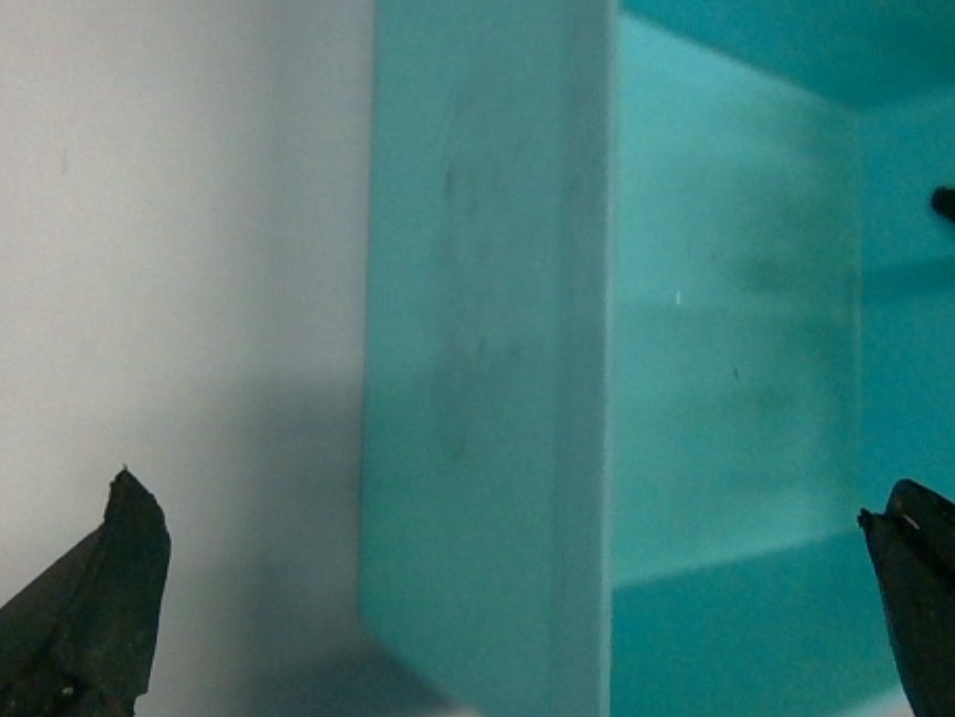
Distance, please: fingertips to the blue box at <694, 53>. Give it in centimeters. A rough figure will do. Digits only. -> 29
